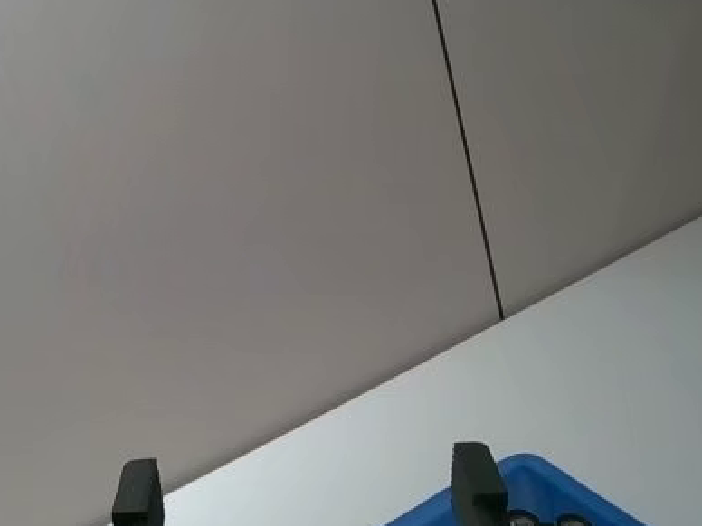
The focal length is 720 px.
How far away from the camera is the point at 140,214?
524mm

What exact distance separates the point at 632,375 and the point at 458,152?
0.767 feet

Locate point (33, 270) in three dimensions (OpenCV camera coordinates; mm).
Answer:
(-229, 6, 493)

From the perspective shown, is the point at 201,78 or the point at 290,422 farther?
the point at 290,422

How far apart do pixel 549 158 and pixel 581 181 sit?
0.050 meters

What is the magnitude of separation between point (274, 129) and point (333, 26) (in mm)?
97

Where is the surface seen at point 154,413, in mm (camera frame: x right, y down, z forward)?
(-157, 120, 562)

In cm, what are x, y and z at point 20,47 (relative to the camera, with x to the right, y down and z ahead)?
(-22.5, -14.7, 45.9)

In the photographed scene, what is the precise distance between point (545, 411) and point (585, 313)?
0.153 metres

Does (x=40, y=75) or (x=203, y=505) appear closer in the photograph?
(x=40, y=75)

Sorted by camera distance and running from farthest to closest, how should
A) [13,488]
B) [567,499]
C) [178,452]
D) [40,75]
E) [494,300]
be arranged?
1. [494,300]
2. [178,452]
3. [13,488]
4. [40,75]
5. [567,499]

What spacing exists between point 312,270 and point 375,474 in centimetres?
17.3

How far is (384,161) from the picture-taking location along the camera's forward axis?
620 mm

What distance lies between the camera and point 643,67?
0.736 metres

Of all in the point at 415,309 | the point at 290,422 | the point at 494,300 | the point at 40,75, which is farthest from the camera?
the point at 494,300

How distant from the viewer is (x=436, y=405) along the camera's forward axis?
60.3cm

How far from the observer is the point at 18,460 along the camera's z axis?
1.686ft

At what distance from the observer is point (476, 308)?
0.706 metres

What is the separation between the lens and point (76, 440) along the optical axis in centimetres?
53.4

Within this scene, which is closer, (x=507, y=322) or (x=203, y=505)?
(x=203, y=505)

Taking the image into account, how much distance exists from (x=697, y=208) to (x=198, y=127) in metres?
0.570

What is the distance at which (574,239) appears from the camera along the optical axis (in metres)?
0.746

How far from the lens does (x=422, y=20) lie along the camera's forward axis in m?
0.609
